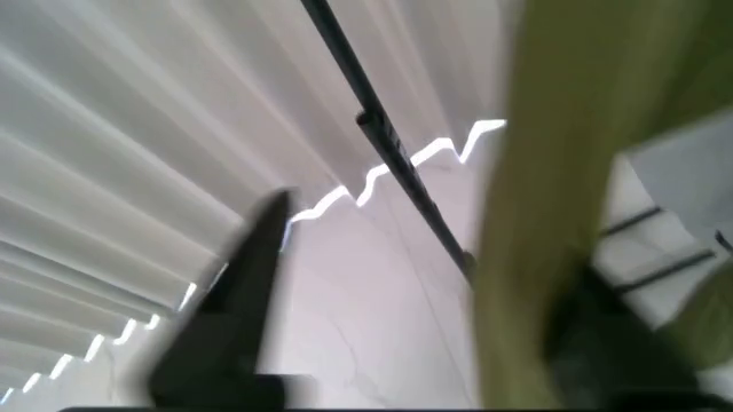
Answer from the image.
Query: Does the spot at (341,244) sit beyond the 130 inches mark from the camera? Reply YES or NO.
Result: NO.
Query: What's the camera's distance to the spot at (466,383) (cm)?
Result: Roughly 90.7 centimetres from the viewpoint.
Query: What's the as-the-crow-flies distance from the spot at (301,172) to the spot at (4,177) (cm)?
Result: approx 80.0 centimetres
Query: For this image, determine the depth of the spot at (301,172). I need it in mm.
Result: Its depth is about 1244 millimetres.
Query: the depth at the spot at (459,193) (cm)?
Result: It's 122.6 centimetres away.
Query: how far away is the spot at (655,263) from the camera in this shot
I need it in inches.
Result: 33.6 inches.
